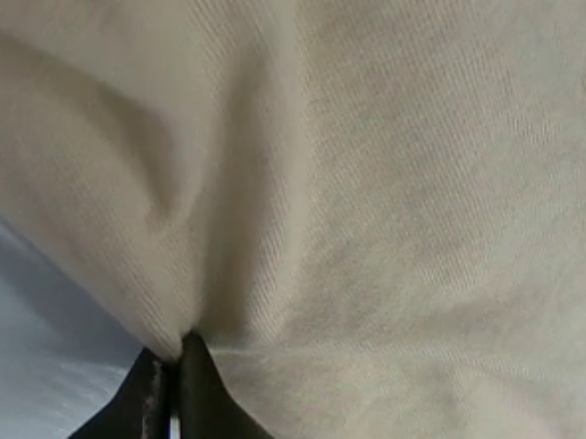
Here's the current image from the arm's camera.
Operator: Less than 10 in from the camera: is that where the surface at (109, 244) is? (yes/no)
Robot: Yes.
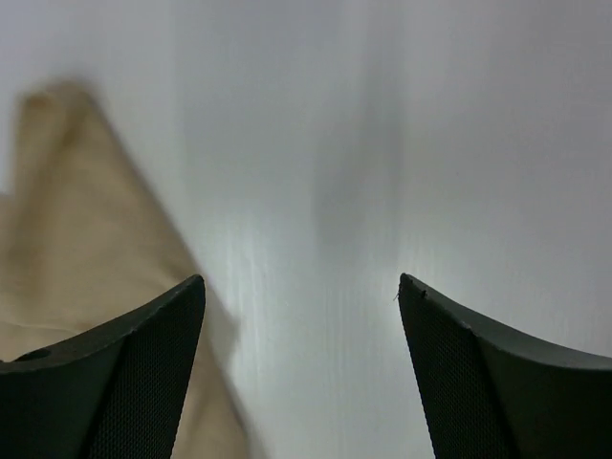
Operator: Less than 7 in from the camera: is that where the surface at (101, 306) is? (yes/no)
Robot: No.
